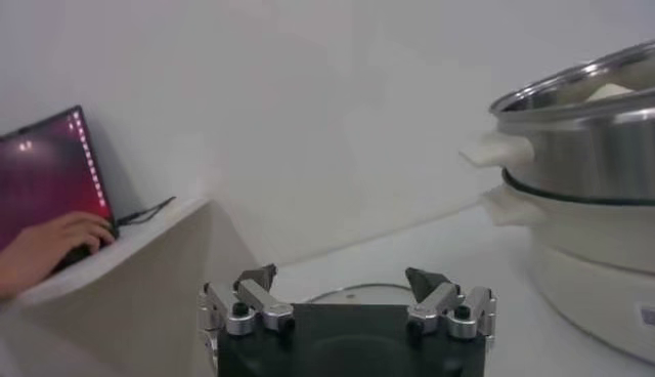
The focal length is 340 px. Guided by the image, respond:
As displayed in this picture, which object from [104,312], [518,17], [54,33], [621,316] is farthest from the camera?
[104,312]

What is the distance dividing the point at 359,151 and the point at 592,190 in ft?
1.403

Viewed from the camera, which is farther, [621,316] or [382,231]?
[382,231]

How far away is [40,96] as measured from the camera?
659 millimetres

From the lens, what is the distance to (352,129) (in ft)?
2.065

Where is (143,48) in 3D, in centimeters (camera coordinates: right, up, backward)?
(-34.3, 26.1, -61.7)

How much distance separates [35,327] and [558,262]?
1.075 meters

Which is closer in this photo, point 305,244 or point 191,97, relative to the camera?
point 191,97

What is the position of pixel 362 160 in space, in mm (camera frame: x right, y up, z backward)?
(64, 56, -644)

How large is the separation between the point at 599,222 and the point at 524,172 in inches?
2.72

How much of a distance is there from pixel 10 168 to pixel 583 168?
907 millimetres

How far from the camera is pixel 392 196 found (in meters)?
0.659

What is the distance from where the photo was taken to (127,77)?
635 millimetres

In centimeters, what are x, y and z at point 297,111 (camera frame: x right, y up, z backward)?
(-5.9, 14.6, -62.8)

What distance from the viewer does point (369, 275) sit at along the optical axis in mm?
555

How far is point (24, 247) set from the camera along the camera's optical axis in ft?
1.391

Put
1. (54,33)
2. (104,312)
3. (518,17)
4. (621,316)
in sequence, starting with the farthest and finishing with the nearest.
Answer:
(104,312), (54,33), (518,17), (621,316)

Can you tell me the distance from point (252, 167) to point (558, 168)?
0.525 meters

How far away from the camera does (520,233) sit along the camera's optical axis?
50.4 centimetres

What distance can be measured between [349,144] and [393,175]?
0.339 feet

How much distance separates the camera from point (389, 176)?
2.127ft

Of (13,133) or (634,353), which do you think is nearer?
(634,353)

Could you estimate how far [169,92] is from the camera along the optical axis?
0.637 metres
